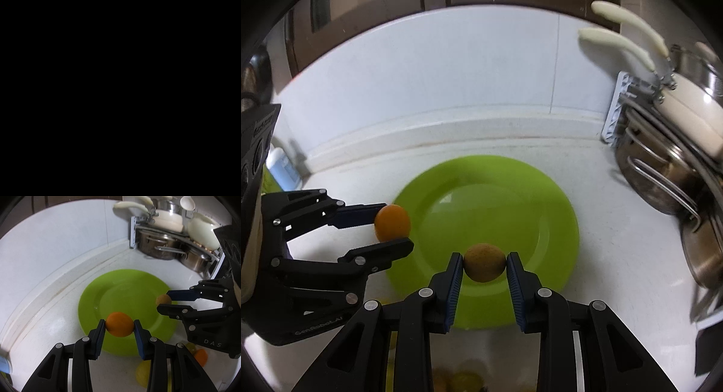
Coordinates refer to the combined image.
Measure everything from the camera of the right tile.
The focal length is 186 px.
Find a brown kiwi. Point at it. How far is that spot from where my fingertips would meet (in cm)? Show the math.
Where the fingertips would meet: at (486, 258), depth: about 12.9 cm
Brown kiwi: at (484, 262), depth: about 11.3 cm
Ahead = object depth - fingertip depth = 11.3 - 12.9 = -1.6 cm
Right of the fingertips: about -0.1 cm
Down from the fingertips: about -0.2 cm
Straight-line distance = sqrt(ahead^2 + right^2 + down^2) = sqrt((-1.6)^2 + (-0.1)^2 + (-0.2)^2) = 1.6 cm
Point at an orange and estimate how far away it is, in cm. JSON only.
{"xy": [392, 221], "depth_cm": 13.5}
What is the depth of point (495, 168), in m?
0.255
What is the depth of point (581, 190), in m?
0.246
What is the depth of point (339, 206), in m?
0.117
